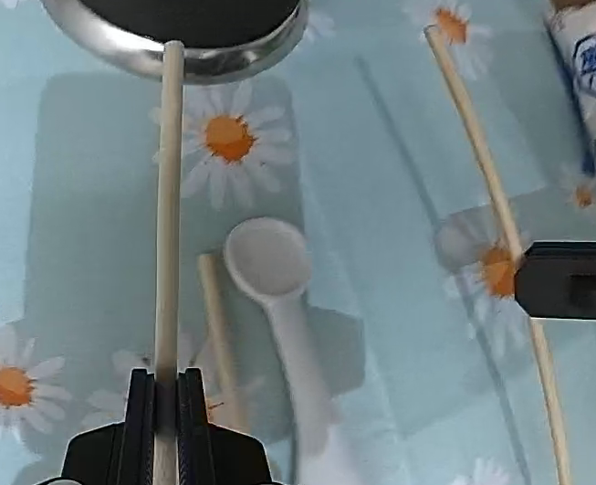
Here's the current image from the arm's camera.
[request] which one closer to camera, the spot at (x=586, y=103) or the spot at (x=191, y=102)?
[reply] spot at (x=191, y=102)
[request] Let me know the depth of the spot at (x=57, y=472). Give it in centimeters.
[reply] 15.2
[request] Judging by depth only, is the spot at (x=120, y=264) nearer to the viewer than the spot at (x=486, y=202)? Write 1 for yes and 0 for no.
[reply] 1
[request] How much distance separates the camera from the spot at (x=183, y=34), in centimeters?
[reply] 19.5
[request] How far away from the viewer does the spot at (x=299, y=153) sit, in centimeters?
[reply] 22.0
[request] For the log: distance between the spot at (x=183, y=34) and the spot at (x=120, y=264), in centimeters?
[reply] 8.8
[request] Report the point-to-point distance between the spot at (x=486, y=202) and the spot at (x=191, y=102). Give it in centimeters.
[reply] 14.2
